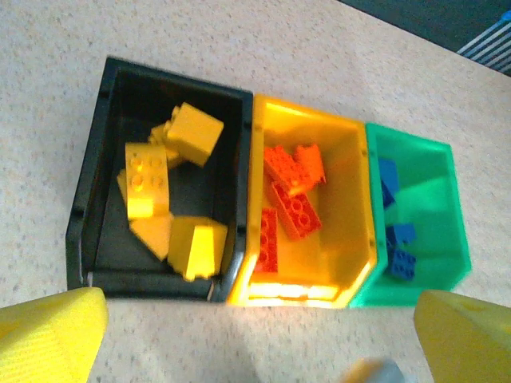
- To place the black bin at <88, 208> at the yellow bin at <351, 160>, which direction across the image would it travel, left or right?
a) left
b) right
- b
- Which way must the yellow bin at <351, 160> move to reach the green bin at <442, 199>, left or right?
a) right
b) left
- a
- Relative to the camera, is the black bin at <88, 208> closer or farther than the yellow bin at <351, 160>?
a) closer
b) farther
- a
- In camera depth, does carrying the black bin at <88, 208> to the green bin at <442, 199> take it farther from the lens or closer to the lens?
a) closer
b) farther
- b
